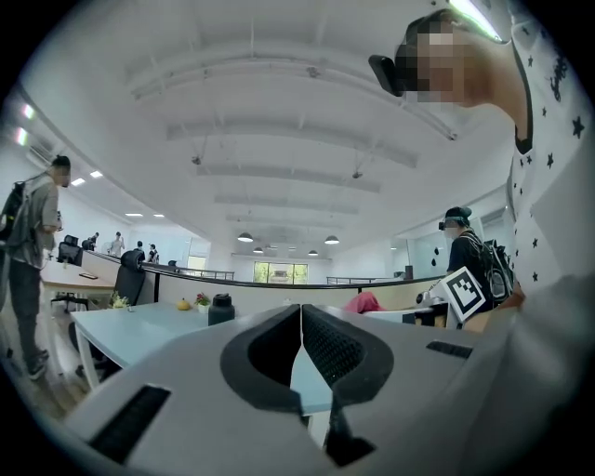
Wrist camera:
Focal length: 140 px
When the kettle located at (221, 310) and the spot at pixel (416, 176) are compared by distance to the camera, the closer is the kettle located at (221, 310).
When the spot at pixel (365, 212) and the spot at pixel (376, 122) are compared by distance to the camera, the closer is the spot at pixel (376, 122).
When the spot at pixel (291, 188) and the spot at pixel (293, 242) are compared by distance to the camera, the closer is the spot at pixel (291, 188).
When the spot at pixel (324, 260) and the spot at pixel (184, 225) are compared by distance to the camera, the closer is the spot at pixel (184, 225).
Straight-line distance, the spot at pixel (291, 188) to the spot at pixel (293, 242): 10.7 ft.
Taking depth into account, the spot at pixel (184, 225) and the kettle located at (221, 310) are 13.4 ft apart.
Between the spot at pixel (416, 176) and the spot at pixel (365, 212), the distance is 7.4 ft.
